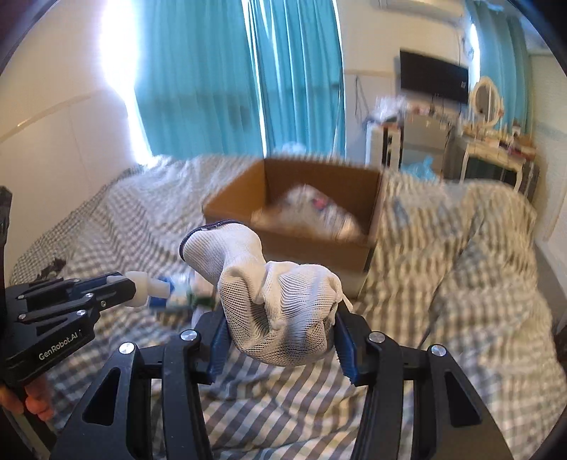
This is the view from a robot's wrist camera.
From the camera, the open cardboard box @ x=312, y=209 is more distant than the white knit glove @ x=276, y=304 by 0.184 m.
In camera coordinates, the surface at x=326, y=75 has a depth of 1.697 m.
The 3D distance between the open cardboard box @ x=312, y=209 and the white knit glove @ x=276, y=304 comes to 0.199 m.
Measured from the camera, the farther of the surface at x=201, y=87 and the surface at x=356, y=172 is the surface at x=201, y=87.
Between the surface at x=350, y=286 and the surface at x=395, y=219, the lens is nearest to the surface at x=350, y=286.
